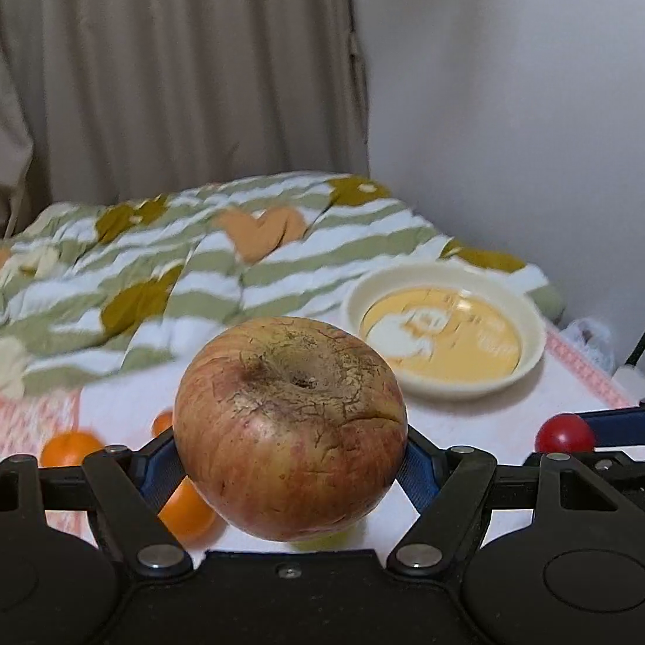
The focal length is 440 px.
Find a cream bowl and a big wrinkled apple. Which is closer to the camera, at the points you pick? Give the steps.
Cream bowl: pixel (531, 327), depth: about 38.4 cm
Big wrinkled apple: pixel (291, 430), depth: about 10.1 cm
Compare the depths: 10.1 < 38.4
Answer: big wrinkled apple
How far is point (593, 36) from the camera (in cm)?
51.4
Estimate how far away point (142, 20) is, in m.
1.04
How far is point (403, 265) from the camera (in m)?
0.47
